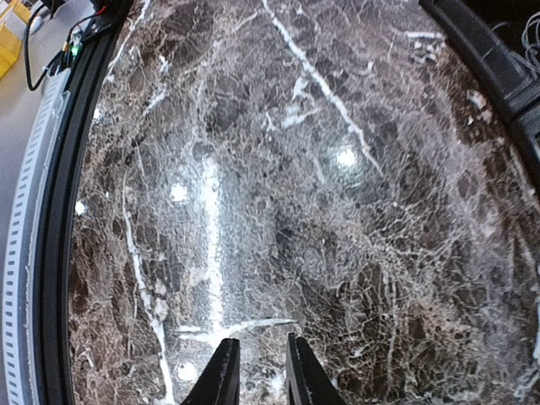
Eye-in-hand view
State whether the fingertips appear to the right or left of the small glare located at (179, 191) in the image.
(1) left (2) right
2
As the image shows it, is the small glare located at (179, 191) left or right of the marble located at (297, 170)?
(1) right (2) left
2
Is the gripper's fingertip position past the small glare located at (179, 191) after moving 200 mm forward?
(1) Yes (2) No
1
Does 70 mm of forward motion overshoot the marble located at (297, 170), in terms of where the gripper's fingertips end up?
(1) No (2) Yes
1
